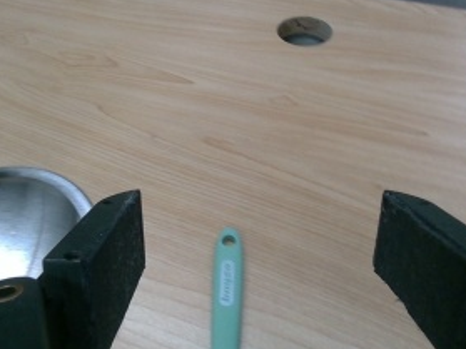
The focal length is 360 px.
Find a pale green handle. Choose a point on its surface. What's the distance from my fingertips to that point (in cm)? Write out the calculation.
Where the fingertips would meet: at (258, 211), depth ≈ 11.2 cm
Pale green handle: at (226, 316), depth ≈ 17.5 cm
Forward = object depth − fingertip depth = 17.5 − 11.2 = 6.3 cm
Right of the fingertips ≈ -1.1 cm
Down from the fingertips ≈ 5.5 cm
Total distance = √(forward² + right² + down²) = √(6.3² + (-1.1)² + 5.5²) = 8.4 cm
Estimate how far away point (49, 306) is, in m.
0.066
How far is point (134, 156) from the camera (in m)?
0.246
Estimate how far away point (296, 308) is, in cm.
18.2
